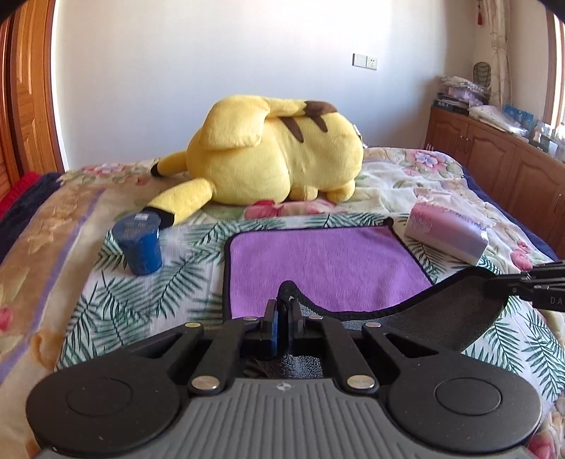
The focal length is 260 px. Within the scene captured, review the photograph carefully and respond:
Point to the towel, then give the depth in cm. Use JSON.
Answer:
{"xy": [328, 268], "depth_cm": 35.5}

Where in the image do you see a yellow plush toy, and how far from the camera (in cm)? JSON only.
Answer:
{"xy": [275, 155], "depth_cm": 50.1}

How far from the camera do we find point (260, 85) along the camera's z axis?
129.5cm

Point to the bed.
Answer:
[53,254]

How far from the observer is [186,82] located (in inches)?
46.70

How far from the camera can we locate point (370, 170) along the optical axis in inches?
30.24

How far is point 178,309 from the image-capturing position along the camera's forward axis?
283 mm

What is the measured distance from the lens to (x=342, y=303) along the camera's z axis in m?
0.303

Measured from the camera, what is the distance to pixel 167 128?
51.99 inches

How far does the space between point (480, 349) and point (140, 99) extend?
171.4cm

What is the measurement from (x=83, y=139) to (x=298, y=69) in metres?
1.392

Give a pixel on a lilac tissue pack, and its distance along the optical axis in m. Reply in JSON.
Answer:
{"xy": [446, 231], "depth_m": 0.392}

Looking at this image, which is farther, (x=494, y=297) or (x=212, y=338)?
(x=494, y=297)

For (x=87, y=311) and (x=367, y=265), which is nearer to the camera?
(x=87, y=311)

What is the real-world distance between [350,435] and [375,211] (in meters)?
0.562

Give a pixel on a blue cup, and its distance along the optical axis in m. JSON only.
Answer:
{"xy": [140, 243], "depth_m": 0.290}

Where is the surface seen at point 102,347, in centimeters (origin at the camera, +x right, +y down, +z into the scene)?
(-20.1, 11.4, 22.2)

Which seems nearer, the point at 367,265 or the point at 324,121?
the point at 367,265

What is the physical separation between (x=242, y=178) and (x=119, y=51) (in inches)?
53.95

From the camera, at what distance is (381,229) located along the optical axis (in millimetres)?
448

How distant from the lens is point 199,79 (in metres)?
1.197

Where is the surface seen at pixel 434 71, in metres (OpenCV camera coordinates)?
(1.060, -1.229, 1.343)
